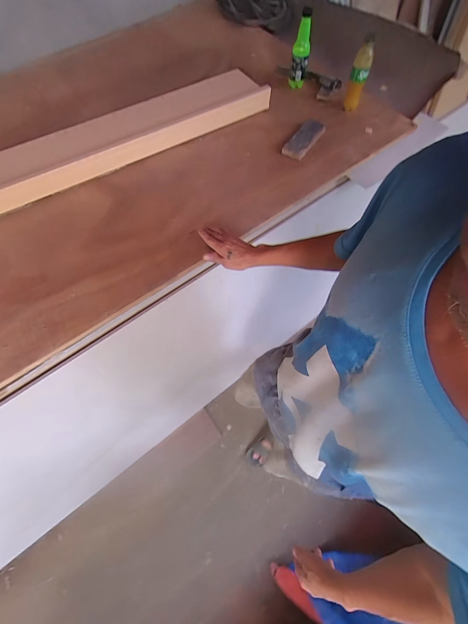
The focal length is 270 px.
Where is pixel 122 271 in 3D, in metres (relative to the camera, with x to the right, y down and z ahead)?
(-0.285, -0.102, 0.694)

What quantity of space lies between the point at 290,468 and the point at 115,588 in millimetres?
1116

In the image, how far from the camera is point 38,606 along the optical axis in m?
1.079

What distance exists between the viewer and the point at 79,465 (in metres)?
1.045

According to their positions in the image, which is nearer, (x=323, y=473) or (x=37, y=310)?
(x=323, y=473)

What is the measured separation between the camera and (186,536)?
1221mm

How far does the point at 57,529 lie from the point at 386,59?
2213 mm

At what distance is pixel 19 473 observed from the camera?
863 mm

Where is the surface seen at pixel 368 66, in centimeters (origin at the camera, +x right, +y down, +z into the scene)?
(38.6, -70.3, 78.0)

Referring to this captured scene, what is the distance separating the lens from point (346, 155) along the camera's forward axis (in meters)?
0.831

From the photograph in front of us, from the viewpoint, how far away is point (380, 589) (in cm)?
39.3

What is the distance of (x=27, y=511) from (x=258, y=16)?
7.092 ft

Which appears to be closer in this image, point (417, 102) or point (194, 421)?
point (417, 102)

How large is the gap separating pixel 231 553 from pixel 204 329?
1034 mm

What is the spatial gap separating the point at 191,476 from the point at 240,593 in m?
0.477

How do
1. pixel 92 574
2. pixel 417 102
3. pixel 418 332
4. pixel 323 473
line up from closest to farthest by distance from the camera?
pixel 418 332, pixel 323 473, pixel 417 102, pixel 92 574

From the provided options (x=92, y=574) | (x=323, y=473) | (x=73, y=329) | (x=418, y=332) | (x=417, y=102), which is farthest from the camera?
(x=92, y=574)

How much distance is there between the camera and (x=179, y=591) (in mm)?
1147

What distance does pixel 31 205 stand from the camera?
0.800 meters

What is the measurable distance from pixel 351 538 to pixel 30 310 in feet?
4.800

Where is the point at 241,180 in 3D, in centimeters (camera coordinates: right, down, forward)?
(2.1, -38.9, 80.6)

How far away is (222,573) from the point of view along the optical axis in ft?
3.813
